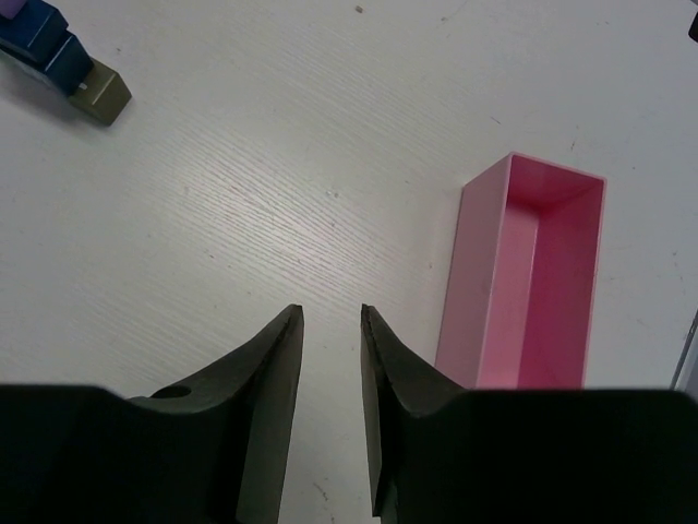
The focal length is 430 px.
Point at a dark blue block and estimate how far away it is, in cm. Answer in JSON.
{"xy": [33, 35], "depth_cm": 22.7}
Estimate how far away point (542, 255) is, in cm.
33.8
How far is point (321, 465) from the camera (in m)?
0.301
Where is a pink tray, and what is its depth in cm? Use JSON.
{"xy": [519, 295], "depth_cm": 34.1}
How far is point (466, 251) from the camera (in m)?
0.314
